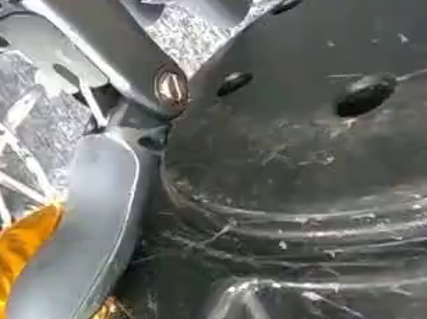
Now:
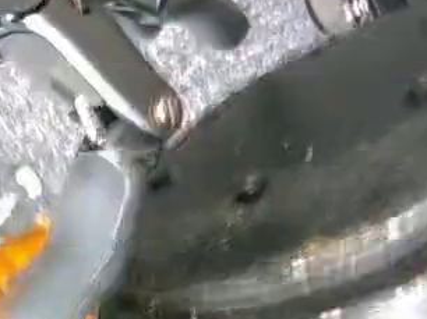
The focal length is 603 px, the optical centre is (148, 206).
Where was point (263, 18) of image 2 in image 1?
out of view
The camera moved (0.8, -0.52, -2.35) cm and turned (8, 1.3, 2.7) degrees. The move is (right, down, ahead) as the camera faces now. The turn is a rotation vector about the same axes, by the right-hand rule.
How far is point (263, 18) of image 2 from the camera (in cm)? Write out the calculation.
In image 1: out of view, so can't triangulate
Depth by eye: about 56.8 cm
